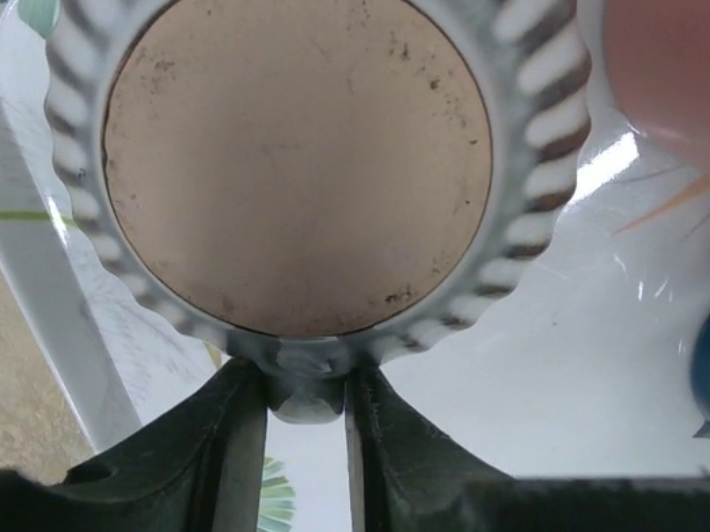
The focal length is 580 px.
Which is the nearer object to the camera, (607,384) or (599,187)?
(599,187)

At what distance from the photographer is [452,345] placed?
194 mm

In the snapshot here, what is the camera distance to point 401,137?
0.310 feet

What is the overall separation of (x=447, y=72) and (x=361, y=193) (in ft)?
0.077

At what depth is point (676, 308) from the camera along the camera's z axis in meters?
0.184

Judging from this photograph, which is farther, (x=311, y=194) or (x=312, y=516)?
(x=312, y=516)

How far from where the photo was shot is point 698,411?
20.4 centimetres

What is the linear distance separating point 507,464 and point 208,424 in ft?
0.523

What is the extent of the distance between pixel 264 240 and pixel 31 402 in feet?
0.566

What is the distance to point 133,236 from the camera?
0.341ft

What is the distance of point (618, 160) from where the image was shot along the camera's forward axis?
0.162 m

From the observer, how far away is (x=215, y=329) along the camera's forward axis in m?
0.111

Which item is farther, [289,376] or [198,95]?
[289,376]

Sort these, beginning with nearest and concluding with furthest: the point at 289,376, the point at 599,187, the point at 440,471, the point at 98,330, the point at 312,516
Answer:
the point at 440,471 → the point at 289,376 → the point at 599,187 → the point at 98,330 → the point at 312,516

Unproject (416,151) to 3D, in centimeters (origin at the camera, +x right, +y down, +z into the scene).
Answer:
(1.0, -1.9, 9.6)

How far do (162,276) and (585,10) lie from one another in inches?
4.68

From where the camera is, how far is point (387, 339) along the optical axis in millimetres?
112

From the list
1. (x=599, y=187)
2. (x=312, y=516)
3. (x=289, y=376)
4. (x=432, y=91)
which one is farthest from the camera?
(x=312, y=516)

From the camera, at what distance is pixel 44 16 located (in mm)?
148

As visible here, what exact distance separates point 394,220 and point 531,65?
33mm

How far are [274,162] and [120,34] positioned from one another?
0.031 meters

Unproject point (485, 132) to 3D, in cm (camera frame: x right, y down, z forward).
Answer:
(2.1, -2.2, 9.5)

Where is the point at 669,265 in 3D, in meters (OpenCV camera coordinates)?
(0.095, 0.000, 0.177)
